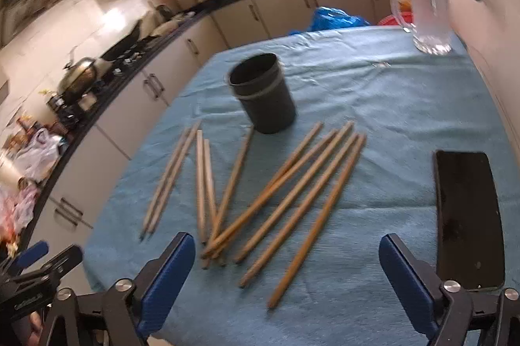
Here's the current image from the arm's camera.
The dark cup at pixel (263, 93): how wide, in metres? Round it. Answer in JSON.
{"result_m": 0.07}
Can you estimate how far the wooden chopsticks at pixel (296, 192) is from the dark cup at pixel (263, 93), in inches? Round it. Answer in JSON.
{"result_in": 5}
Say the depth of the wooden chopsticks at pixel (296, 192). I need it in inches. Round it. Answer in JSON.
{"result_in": 11}
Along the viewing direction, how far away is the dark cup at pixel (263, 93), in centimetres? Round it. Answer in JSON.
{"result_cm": 31}
